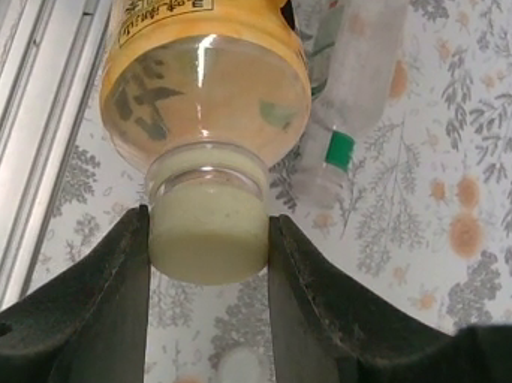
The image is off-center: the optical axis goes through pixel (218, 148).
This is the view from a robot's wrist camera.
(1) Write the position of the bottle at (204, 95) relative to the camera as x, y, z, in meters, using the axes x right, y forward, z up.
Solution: (-0.004, 0.154, 0.014)
